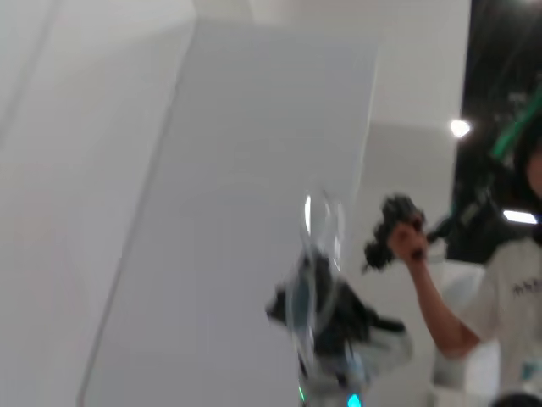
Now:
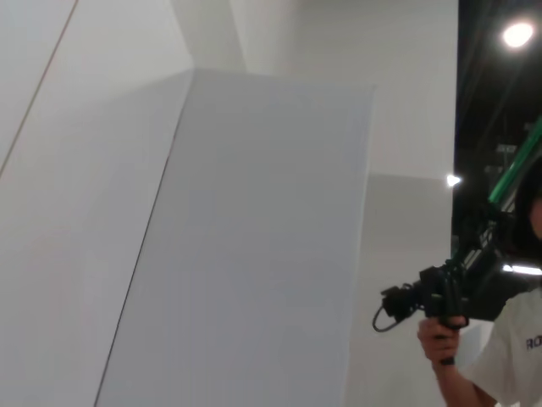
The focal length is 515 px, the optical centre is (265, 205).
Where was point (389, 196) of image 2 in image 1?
[392, 145]
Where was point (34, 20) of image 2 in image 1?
out of view
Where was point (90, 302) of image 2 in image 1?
[94, 245]
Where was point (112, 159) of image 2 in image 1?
[112, 109]
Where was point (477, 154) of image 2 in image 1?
[487, 102]
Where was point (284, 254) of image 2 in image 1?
[281, 204]
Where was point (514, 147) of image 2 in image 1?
[525, 96]
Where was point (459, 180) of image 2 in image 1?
[468, 128]
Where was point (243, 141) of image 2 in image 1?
[243, 90]
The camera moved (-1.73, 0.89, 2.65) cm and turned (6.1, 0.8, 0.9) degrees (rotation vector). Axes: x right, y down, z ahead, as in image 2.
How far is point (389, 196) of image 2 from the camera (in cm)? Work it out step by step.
In image 1: (392, 145)
Lens distortion: small
Corrected for the turn = (392, 145) rotated by (-6.1, -0.8, -0.9) degrees = (383, 198)
Parallax in x = 383 - 389 = -6 px, too small to triangulate
Depth: about 201.2 cm
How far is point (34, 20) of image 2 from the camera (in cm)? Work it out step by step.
In image 1: out of view, so can't triangulate
Depth: about 58.7 cm
